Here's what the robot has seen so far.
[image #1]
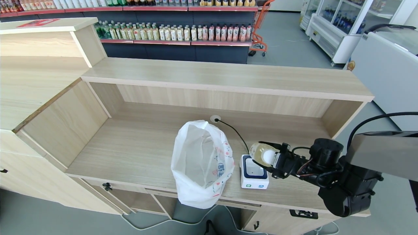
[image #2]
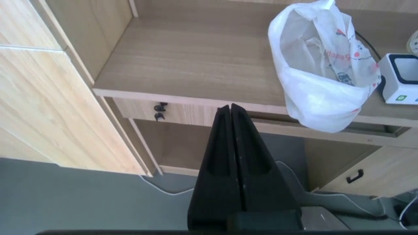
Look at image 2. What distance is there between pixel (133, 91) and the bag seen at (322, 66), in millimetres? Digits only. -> 521
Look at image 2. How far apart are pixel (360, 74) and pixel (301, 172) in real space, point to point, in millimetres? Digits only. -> 765
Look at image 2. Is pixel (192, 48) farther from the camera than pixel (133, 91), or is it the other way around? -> pixel (192, 48)
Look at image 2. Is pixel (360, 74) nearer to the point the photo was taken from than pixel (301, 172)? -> yes
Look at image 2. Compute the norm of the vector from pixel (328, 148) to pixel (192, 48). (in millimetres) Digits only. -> 758
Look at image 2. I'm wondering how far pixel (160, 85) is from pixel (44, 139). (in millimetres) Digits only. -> 616
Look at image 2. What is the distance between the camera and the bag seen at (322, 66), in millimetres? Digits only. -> 598
